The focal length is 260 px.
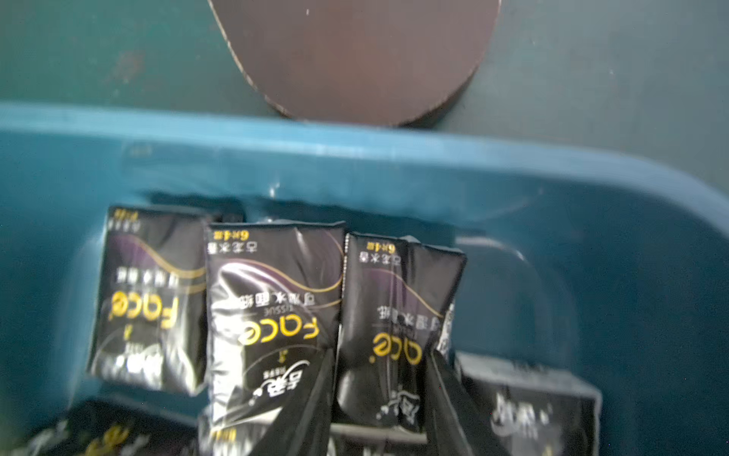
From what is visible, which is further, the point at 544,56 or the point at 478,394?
the point at 544,56

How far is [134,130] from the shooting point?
2.48 inches

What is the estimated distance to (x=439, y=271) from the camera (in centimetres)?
8.9

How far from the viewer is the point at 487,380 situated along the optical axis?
0.294 ft

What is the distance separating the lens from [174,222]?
0.306 feet

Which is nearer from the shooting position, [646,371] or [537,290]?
[646,371]

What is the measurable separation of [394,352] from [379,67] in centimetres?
10.5

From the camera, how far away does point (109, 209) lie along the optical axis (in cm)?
9.6

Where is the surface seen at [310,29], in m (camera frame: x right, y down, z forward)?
(-0.025, -0.081, 0.113)

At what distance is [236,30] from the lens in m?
0.112

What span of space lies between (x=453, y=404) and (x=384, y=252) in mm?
43

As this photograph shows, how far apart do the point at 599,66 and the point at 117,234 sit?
0.723 ft

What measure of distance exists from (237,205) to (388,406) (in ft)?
0.297

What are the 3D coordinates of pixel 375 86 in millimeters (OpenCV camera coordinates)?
(4, -56, 109)

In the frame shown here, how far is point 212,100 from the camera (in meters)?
0.130

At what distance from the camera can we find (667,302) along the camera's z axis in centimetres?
7.7

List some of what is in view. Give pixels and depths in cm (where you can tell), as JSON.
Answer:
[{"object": "green tabletop", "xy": [98, 47], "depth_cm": 13.4}, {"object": "blue storage box", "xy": [355, 166]}]

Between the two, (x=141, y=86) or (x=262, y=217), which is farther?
(x=141, y=86)
